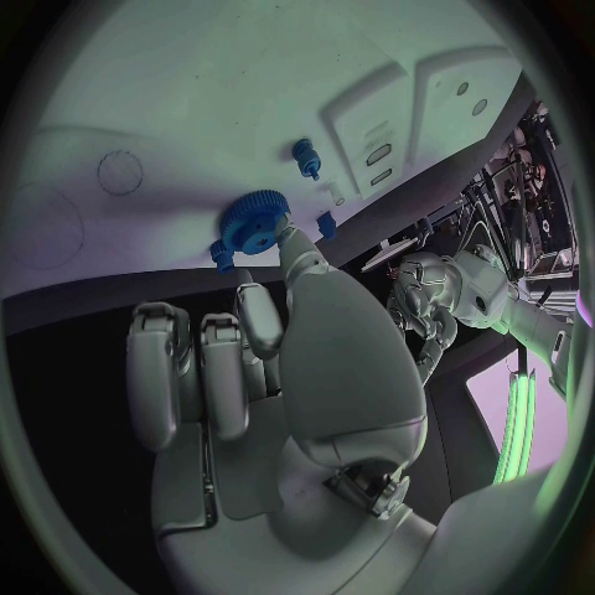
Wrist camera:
Prompt: I'm trying to tell which is farther from the camera, pixel 317,213 or the gear at 253,222.
A: pixel 317,213
B: the gear at 253,222
Response: A

Prompt: Guess how far pixel 314,128 is from the lens.
A: 0.078 metres
B: 0.111 metres
Response: A

Prompt: What is the depth value of pixel 377,132?
A: 0.056 metres
B: 0.082 metres
Response: B

Prompt: What's the z-distance of pixel 231,208 from the camera?
A: 0.109 metres
B: 0.057 metres
C: 0.209 metres
Response: A

Prompt: depth from camera for pixel 378,207
A: 0.515 metres
B: 0.237 metres
Response: B

Prompt: quick q: pixel 247,263 under 0.1 metres from the cam?
A: Yes
B: No
Response: B

Prompt: Where along the depth axis is pixel 363,180, counting from the camera?
A: 0.088 metres
B: 0.134 metres
Response: B

